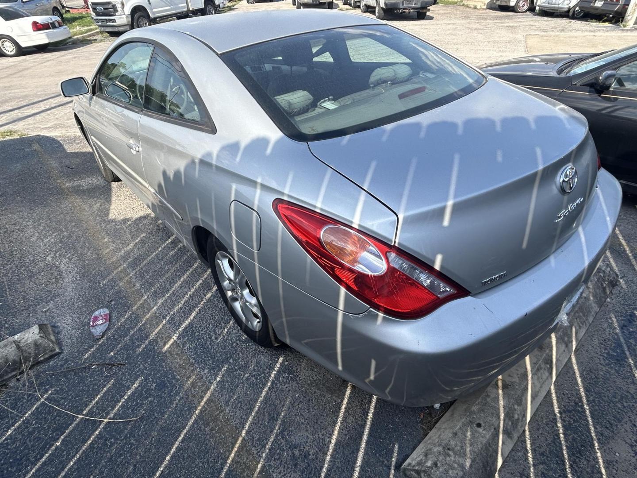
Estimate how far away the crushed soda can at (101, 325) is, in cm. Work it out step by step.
Edge pixels: (100, 308), (98, 338)
True size ≈ 19.3 cm
Size in the image = sqrt((100 - 98)^2 + (338 - 308)^2) = 30 px
Focal length ≈ 420 px
Depth = focal length * true size / size in the image = 420 * 19.3 / 30 = 270.2 cm
